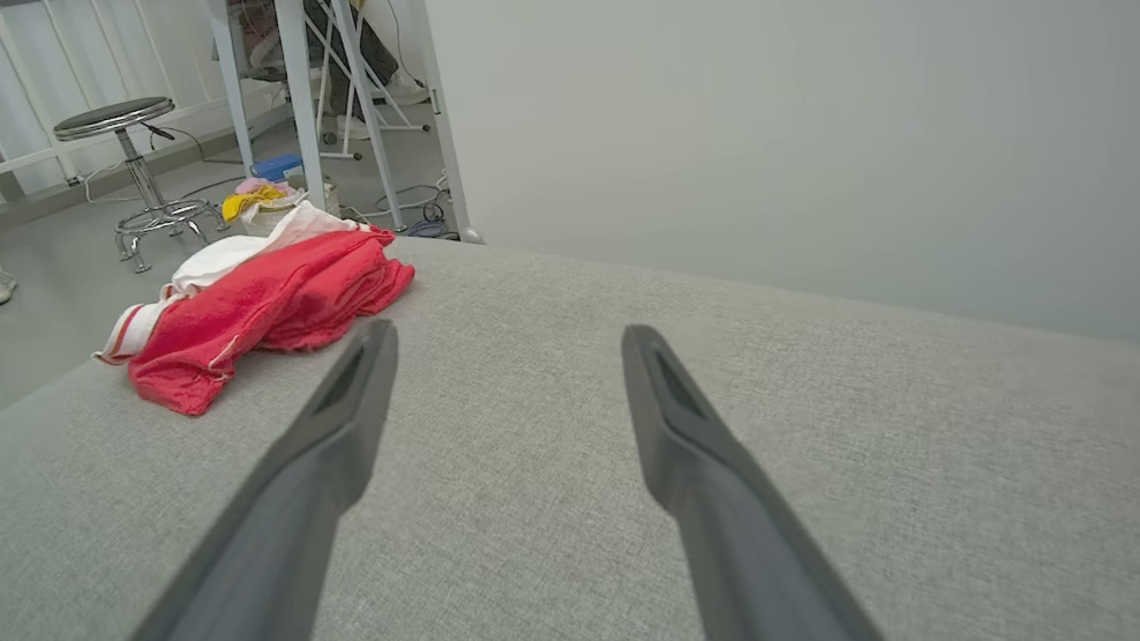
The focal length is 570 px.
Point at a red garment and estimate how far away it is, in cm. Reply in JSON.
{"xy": [283, 304], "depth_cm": 38.6}
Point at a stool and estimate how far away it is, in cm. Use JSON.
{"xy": [107, 119], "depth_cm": 159.2}
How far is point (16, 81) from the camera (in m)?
2.393
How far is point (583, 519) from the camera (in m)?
0.243
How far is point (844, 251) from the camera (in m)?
0.561
